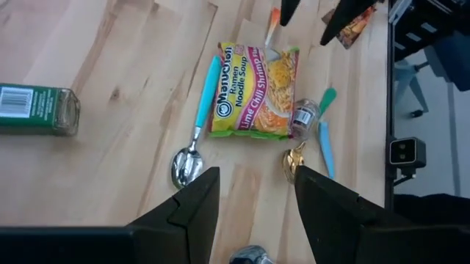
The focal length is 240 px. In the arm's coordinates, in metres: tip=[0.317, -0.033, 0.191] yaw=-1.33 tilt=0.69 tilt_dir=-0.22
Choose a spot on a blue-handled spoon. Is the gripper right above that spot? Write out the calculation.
Blue-handled spoon: at (186, 164)
Going straight down, the gripper lands at: (189, 189)
Error right in the picture ≈ -0.008 m
Error up in the picture ≈ 0.028 m
Picture right, in the arm's axes = (cos(yaw), sin(yaw)) = (cos(-1.33), sin(-1.33)) = (0.238, -0.971)
Picture up, in the arm's axes = (-sin(yaw), cos(yaw)) = (0.971, 0.238)
Move = error right · picture right + error up · picture up = -0.008 · (0.238, -0.971) + 0.028 · (0.971, 0.238) = (0.025, 0.014) m
Goal = tip + move = (0.317, -0.033) + (0.025, 0.014) = (0.342, -0.019) m
Length of the move = √(0.025² + 0.014²) = 0.029 m
Lined up (within 0.02 m)? 0.029 ≥ 0.02, so no
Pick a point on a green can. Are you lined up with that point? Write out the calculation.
Green can: at (40, 108)
Going straight down, the gripper lands at: (189, 189)
Error right in the picture ≈ -0.153 m
Error up in the picture ≈ 0.072 m
Picture right, in the arm's axes = (cos(yaw), sin(yaw)) = (cos(-1.33), sin(-1.33)) = (0.238, -0.971)
Picture up, in the arm's axes = (-sin(yaw), cos(yaw)) = (0.971, 0.238)
Move = error right · picture right + error up · picture up = -0.153 · (0.238, -0.971) + 0.072 · (0.971, 0.238) = (0.033, 0.166) m
Goal = tip + move = (0.317, -0.033) + (0.033, 0.166) = (0.350, 0.133) m
Length of the move = √(0.033² + 0.166²) = 0.169 m
Lined up (within 0.02 m)? 0.169 ≥ 0.02, so no
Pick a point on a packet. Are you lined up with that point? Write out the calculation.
Packet: at (253, 101)
Going straight down, the gripper lands at: (189, 189)
Error right in the picture ≈ 0.070 m
Error up in the picture ≈ 0.109 m
Picture right, in the arm's axes = (cos(yaw), sin(yaw)) = (cos(-1.33), sin(-1.33)) = (0.238, -0.971)
Picture up, in the arm's axes = (-sin(yaw), cos(yaw)) = (0.971, 0.238)
Move = error right · picture right + error up · picture up = 0.070 · (0.238, -0.971) + 0.109 · (0.971, 0.238) = (0.122, -0.042) m
Goal = tip + move = (0.317, -0.033) + (0.122, -0.042) = (0.439, -0.075) m
Length of the move = √(0.122² + (-0.042)²) = 0.129 m
Lined up (within 0.02 m)? 0.129 ≥ 0.02, so no
